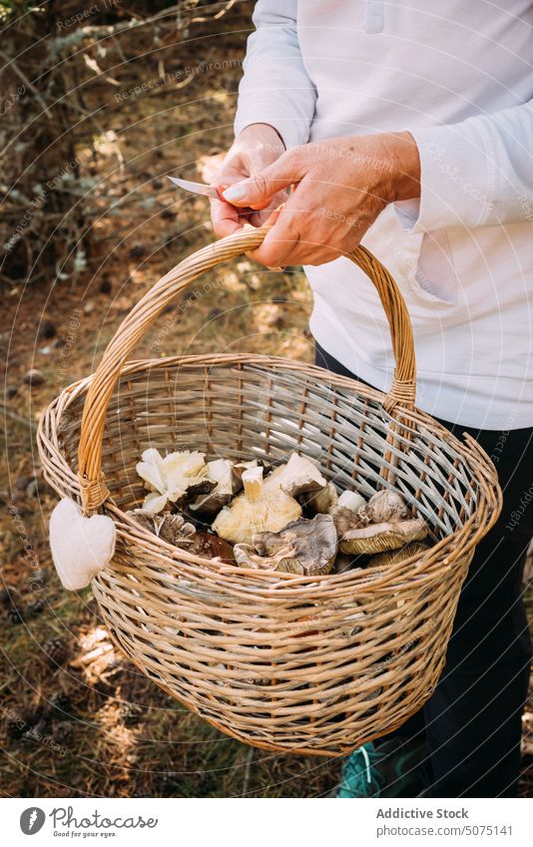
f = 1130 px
the pale yellow mushroom at pixel (383, 536) measured length ... 8 cm.
object length the brown mushroom cap at pixel (293, 548) ... 10 cm.
width across the white heart-shaped tag at pixel (80, 544) ... 7 cm.
distance from camera to the white heart-shaped tag at pixel (80, 544) ... 95 cm.
